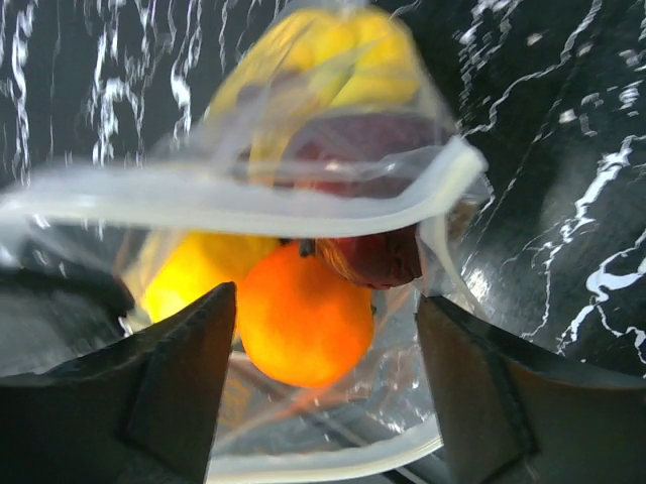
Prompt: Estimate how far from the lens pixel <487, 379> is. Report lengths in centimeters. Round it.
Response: About 9 cm.

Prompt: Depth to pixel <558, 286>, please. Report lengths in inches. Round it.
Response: Close to 10 in.

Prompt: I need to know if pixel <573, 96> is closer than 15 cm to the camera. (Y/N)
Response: N

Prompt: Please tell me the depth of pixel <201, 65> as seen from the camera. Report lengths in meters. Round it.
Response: 0.32 m, roughly.

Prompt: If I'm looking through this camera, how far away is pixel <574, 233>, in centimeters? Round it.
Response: Close to 24 cm.

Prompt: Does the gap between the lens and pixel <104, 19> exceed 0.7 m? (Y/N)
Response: N

